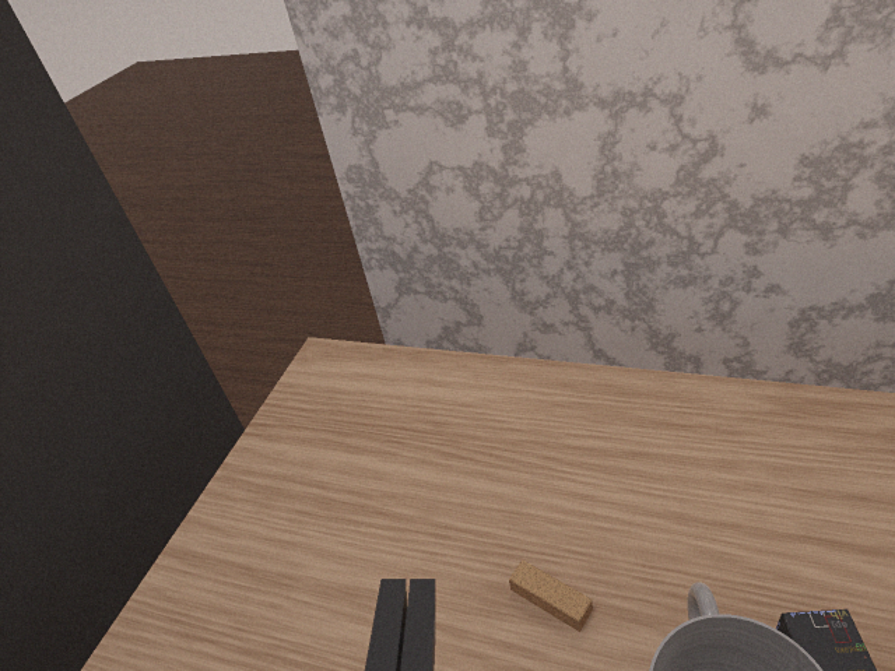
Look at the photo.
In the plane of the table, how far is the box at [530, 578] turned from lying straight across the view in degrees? 37
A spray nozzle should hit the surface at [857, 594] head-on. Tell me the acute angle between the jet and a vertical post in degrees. 0
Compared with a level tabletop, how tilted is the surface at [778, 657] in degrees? 89
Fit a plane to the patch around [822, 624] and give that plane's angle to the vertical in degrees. 90
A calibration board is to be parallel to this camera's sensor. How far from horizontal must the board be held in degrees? 50
